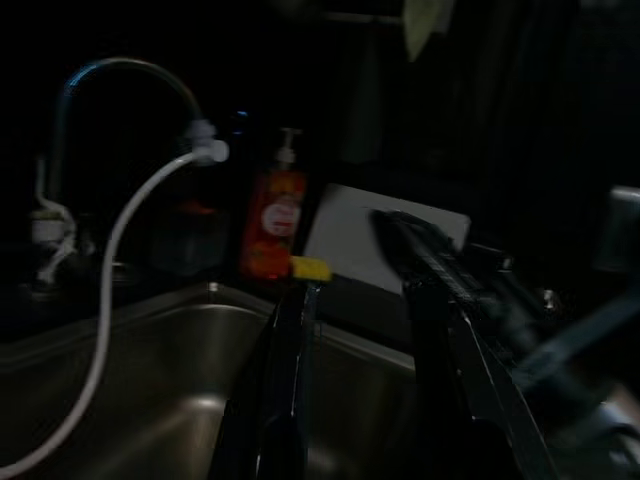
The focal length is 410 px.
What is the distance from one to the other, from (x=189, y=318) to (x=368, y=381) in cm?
28.0

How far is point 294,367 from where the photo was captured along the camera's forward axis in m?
0.074

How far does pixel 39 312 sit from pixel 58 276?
0.143 feet

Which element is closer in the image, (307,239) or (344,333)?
(344,333)

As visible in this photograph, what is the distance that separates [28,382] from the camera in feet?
1.339

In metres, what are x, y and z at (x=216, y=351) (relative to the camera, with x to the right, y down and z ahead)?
(-0.168, 0.185, 0.634)

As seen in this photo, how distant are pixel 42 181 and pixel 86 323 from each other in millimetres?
167

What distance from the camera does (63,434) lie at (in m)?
0.408

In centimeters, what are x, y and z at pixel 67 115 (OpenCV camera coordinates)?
(-26.7, -12.4, 42.0)

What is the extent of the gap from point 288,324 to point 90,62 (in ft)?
1.475

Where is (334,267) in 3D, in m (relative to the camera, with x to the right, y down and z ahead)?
(0.024, 0.068, 0.831)

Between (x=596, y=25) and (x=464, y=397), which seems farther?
(x=596, y=25)

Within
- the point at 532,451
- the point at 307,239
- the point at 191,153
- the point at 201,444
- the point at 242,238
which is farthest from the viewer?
the point at 307,239

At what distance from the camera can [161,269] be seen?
25.14 inches

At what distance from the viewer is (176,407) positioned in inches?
23.62

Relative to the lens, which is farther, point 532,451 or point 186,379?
point 186,379

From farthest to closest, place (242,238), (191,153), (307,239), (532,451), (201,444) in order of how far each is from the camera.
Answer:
(307,239), (242,238), (201,444), (191,153), (532,451)

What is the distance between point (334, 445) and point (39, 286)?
1.453 feet

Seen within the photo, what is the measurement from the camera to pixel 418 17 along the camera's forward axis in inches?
21.40

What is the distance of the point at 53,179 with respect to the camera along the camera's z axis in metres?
0.433

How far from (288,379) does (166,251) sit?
2.009 ft

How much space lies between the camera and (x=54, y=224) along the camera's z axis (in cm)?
43.6

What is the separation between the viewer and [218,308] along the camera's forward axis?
2.074 feet
